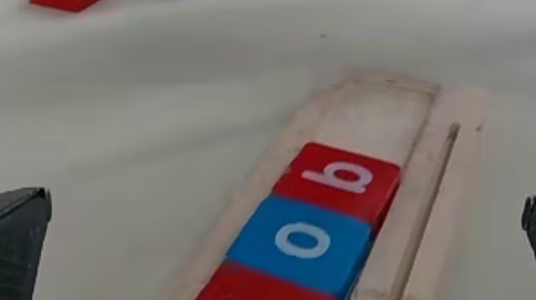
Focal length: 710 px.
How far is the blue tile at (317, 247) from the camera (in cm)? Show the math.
Real span ≈ 3.3 cm
Edge pixels: (248, 223), (362, 264)
Span in the image = √((362 − 248)² + (264 − 223)²) = 121 px
Distance = focal length × real span ÷ span in the image = 710 × 3.3 ÷ 121 = 19.4 cm
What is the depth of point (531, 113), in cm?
28.0
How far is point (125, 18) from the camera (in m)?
0.359
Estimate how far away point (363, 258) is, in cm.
18.8
